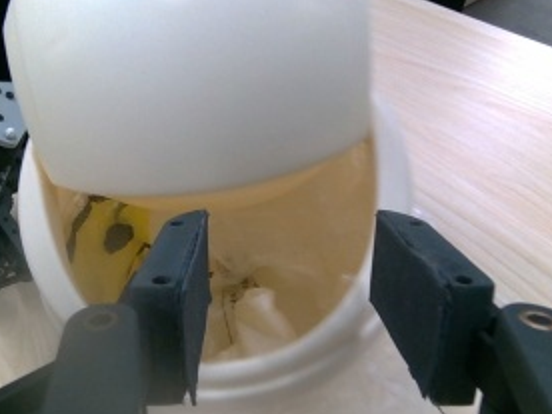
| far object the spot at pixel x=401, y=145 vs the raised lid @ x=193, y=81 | The spot at pixel x=401, y=145 |
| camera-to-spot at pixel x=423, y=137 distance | 0.37 m |
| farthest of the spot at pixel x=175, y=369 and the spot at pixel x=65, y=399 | The spot at pixel x=175, y=369 |
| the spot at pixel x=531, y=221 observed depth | 0.30 m |
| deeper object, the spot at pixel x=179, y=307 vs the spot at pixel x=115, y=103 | The spot at pixel x=115, y=103 |
